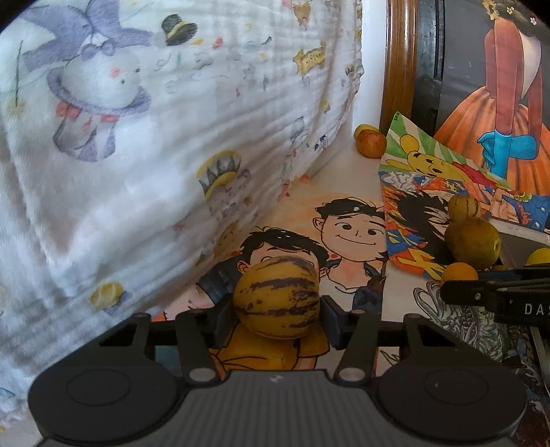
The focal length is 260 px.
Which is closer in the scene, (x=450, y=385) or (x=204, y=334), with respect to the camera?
(x=450, y=385)

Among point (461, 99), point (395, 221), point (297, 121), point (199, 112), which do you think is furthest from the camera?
point (461, 99)

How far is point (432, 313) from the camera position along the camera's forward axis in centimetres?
16.2

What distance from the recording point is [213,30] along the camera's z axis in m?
0.083

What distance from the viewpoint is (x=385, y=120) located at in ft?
1.746

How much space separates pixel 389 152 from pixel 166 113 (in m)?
0.524

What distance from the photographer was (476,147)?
60.0cm

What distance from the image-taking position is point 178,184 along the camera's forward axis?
9.9 centimetres

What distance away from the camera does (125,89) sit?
0.063 metres

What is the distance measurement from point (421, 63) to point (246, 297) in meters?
0.852

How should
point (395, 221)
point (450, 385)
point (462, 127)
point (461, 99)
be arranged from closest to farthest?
point (450, 385) → point (395, 221) → point (461, 99) → point (462, 127)

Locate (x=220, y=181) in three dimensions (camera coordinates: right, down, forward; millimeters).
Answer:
(-28, -29, 125)

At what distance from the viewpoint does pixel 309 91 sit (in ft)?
0.623

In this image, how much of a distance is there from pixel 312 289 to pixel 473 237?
0.573 feet

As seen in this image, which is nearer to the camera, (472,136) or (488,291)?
(488,291)

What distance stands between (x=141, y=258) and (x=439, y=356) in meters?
0.111

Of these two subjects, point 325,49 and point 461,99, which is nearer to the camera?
point 325,49

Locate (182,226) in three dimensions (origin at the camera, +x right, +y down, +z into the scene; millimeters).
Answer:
(-42, -5, 108)

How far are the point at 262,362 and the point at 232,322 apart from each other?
3.2 cm

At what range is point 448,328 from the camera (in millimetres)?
149

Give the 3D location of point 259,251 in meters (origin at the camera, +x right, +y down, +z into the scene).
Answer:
(-0.015, 0.011, 0.214)

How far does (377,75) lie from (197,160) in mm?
583

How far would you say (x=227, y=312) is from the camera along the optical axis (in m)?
0.121
